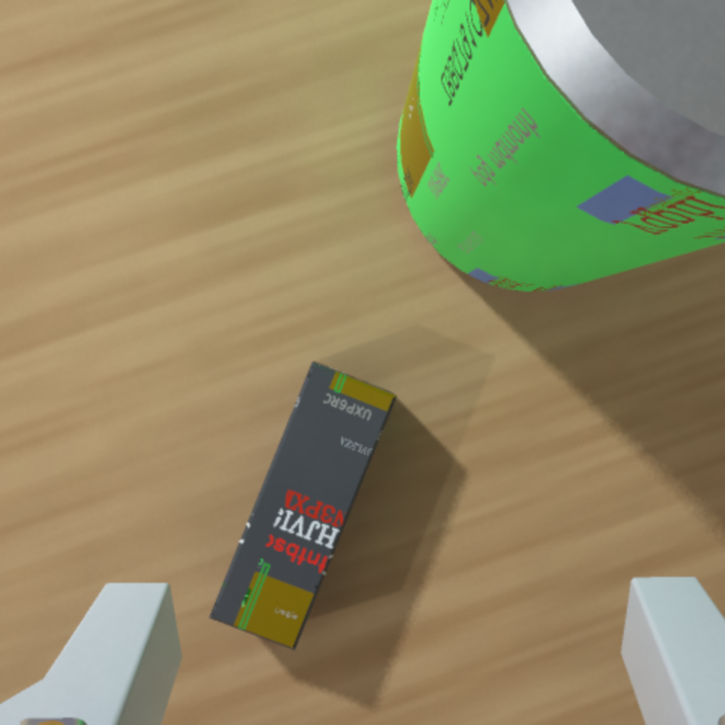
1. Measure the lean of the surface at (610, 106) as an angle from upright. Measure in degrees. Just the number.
45
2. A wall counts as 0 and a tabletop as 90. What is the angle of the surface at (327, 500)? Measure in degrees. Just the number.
90
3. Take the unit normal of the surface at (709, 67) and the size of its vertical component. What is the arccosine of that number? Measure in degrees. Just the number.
0
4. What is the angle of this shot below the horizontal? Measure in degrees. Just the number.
88
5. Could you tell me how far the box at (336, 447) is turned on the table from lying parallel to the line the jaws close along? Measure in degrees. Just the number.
67
